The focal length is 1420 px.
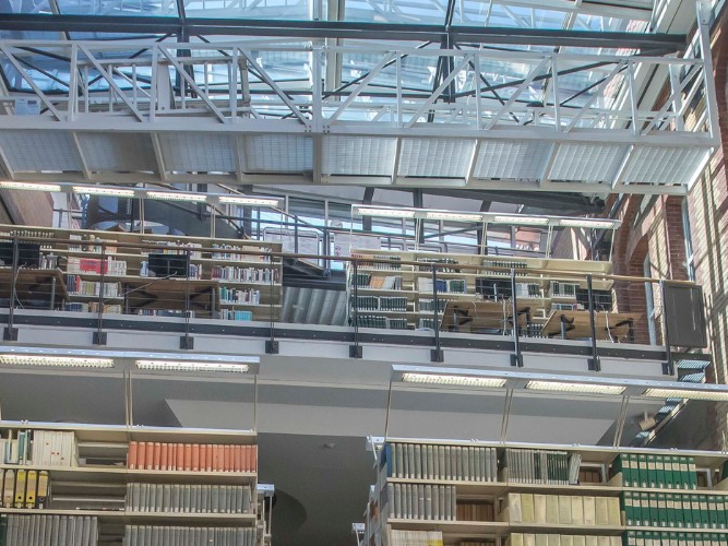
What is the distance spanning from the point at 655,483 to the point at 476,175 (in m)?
4.67

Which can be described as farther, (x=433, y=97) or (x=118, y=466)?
(x=433, y=97)

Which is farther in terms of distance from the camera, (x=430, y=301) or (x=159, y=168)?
(x=430, y=301)

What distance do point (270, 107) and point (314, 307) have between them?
8.60ft

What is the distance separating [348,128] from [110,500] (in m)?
4.34

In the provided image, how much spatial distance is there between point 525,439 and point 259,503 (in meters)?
4.94

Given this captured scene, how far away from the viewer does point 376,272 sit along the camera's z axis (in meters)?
15.3

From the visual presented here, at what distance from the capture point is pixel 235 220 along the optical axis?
20.0m

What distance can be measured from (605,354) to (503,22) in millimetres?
4160

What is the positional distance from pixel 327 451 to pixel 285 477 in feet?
4.22

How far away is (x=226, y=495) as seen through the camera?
8.53 meters

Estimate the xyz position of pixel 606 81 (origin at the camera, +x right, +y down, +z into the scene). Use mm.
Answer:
(2190, -1731, 12874)

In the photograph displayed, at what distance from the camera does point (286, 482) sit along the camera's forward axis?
50.2ft

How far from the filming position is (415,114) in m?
12.4

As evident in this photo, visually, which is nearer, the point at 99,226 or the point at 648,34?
the point at 648,34

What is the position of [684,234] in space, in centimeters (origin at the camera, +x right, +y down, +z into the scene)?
(337, -41, 1496)

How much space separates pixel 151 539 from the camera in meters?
8.33

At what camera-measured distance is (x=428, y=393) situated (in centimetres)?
1309

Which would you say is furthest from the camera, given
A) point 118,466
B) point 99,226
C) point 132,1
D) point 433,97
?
point 99,226

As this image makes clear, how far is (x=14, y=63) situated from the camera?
1218 centimetres

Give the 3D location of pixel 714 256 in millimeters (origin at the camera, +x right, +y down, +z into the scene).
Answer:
(3345, -161, 13600)

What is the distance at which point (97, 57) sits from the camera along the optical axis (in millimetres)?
15446

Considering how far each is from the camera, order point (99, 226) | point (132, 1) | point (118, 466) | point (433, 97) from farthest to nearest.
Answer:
point (99, 226), point (132, 1), point (433, 97), point (118, 466)
